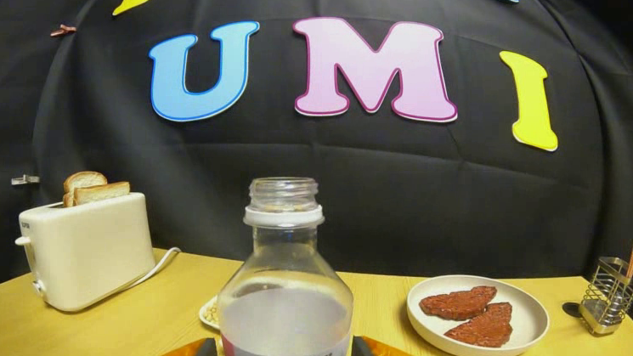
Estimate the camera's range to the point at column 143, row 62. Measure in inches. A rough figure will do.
25
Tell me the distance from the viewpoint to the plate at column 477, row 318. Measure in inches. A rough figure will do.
10
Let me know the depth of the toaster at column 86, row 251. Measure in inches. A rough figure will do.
11
